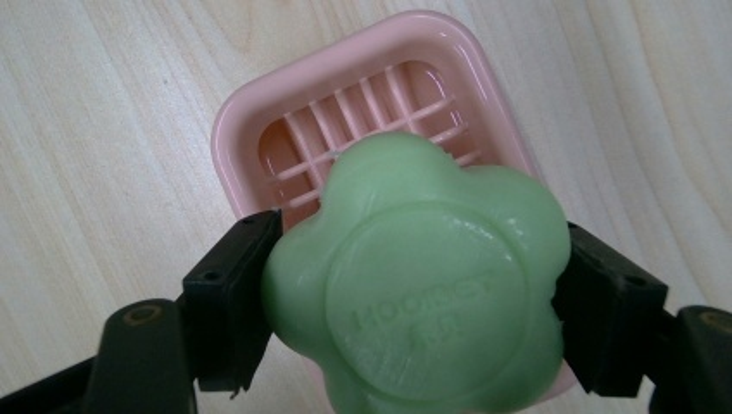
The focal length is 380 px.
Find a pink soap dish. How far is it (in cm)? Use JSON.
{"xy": [242, 130], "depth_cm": 11.0}
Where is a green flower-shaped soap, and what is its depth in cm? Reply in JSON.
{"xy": [418, 285], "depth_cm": 6.7}
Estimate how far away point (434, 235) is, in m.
0.07
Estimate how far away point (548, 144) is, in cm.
13.8
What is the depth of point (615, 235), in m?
0.14
